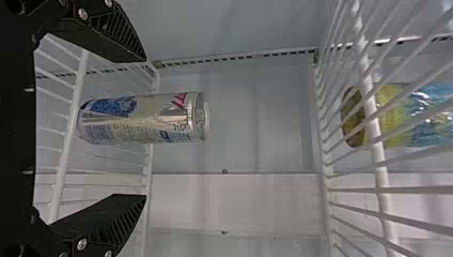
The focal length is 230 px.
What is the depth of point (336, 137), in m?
0.34
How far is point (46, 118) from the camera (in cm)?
48.2
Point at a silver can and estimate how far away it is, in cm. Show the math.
Pixel: (160, 118)
Endpoints: (77, 122), (207, 116)
Size in the image = √((207 − 77)² + (122 − 116)²) = 130 px
Real size ≈ 13.8 cm
Distance = focal length × real size ÷ size in the image = 230 × 13.8 ÷ 130 = 24.4 cm
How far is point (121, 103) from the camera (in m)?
0.24
